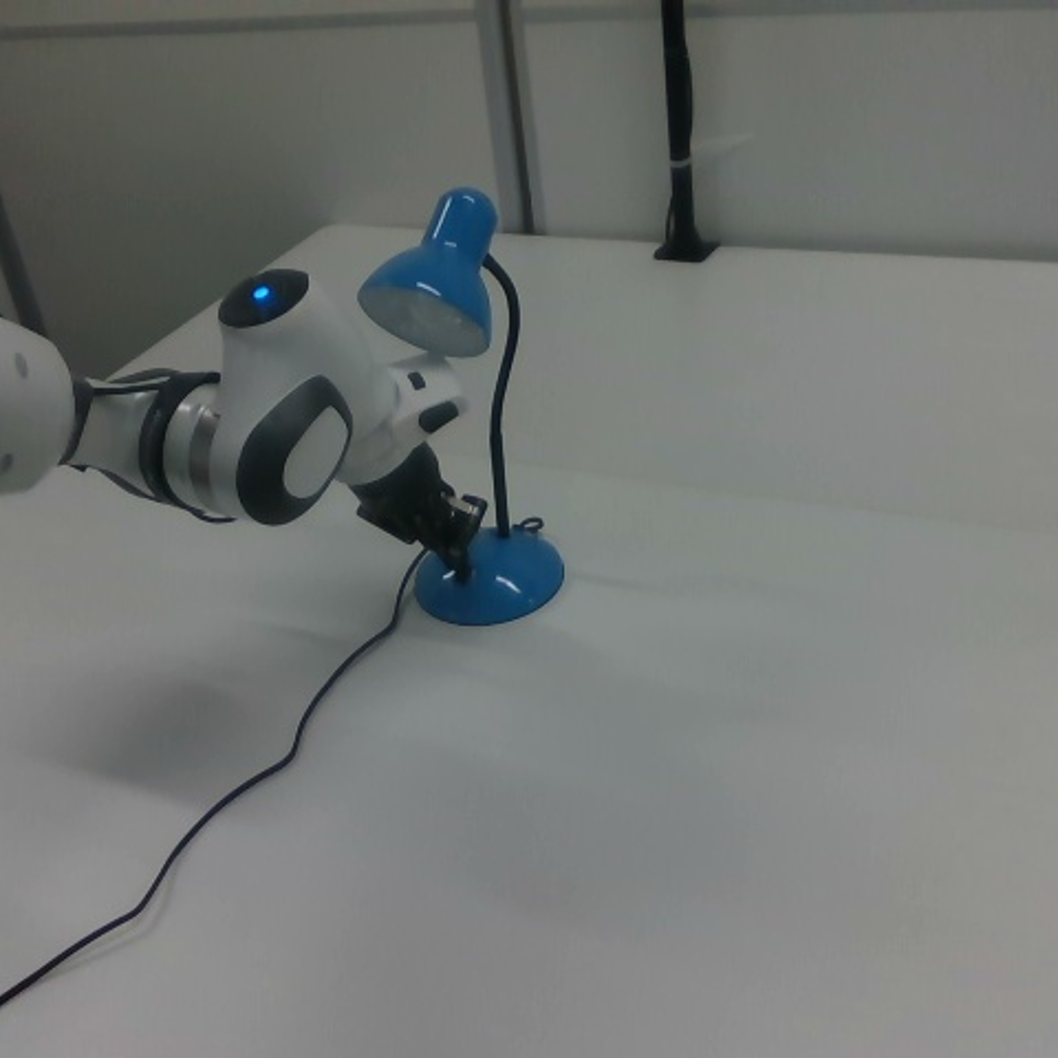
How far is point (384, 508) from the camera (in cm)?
109.5
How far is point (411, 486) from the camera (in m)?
1.083
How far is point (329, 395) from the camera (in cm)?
96.3
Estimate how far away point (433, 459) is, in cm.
110.6
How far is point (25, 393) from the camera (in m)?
0.749
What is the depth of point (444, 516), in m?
1.128
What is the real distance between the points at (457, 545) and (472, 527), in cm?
4.7
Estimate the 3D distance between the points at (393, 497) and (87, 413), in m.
0.257
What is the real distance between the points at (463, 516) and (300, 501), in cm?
20.7
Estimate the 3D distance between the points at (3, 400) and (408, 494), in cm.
40.7
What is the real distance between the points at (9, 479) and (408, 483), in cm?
37.8
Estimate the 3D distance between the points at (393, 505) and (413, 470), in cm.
3.6
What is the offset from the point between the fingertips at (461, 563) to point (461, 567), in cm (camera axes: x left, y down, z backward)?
0.0, 0.4, 1.3
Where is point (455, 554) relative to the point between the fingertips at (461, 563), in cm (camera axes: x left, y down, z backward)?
0.5, -0.9, 2.8
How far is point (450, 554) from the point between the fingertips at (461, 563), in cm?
3.3
